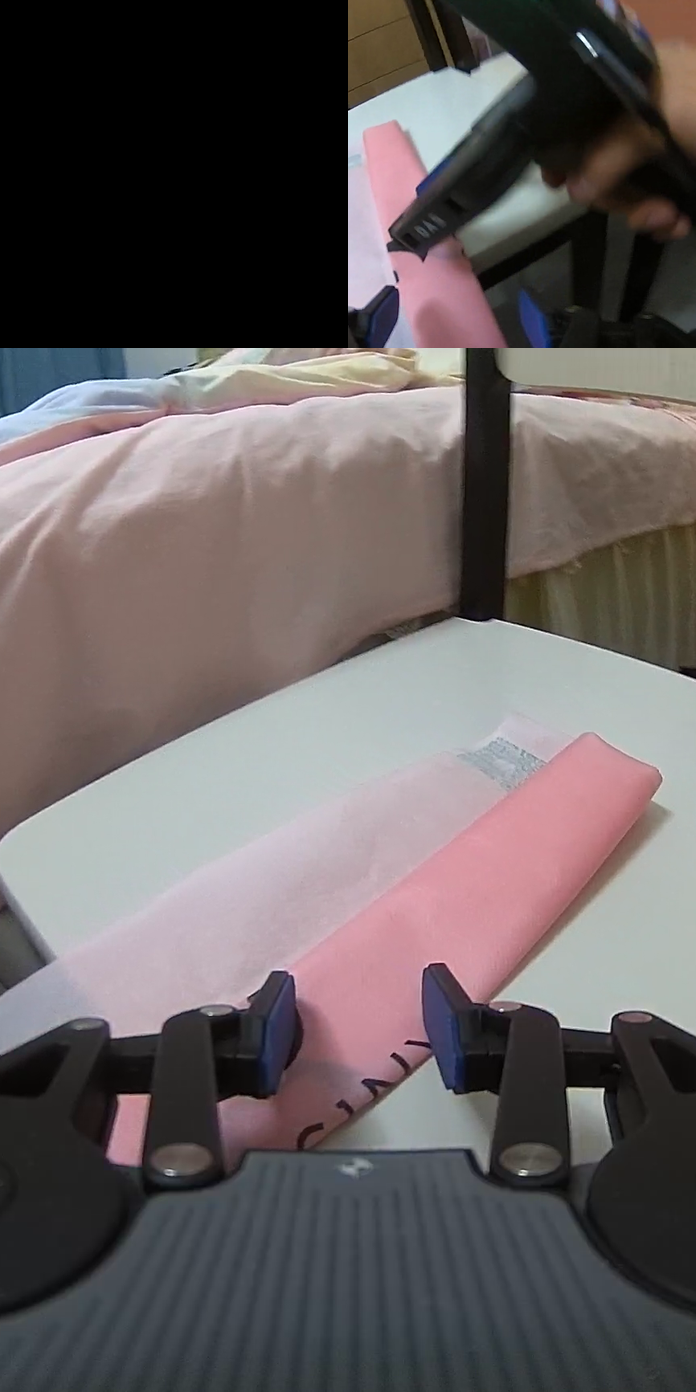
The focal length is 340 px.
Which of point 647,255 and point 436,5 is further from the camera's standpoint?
point 436,5

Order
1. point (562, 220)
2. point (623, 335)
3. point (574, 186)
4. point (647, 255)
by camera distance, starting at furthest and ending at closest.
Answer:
1. point (647, 255)
2. point (562, 220)
3. point (574, 186)
4. point (623, 335)

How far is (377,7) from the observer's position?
786mm

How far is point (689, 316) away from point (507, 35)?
62.9 cm

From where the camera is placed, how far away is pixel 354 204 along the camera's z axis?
26.2cm

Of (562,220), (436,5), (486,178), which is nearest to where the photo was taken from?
(486,178)

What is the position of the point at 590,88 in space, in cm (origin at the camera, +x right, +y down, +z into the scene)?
(2.1, -2.6, 9.8)

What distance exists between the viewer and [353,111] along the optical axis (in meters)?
0.445

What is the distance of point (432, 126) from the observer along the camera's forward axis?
0.354 metres

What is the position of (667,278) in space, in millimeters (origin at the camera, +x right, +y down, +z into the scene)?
(298, 195, 609)

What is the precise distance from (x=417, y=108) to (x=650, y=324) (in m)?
0.380

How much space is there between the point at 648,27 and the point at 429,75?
0.346 metres

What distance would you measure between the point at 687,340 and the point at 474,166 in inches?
3.39

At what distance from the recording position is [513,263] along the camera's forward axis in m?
0.220

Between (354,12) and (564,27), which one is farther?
(354,12)

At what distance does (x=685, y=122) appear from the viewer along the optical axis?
102mm

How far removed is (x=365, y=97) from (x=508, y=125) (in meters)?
0.929

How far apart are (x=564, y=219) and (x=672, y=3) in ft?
0.701

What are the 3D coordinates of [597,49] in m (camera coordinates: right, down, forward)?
(0.021, -0.034, 0.086)

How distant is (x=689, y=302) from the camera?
56.1cm

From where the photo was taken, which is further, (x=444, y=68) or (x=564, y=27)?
(x=444, y=68)

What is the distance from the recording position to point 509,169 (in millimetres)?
113

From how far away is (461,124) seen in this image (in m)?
0.348
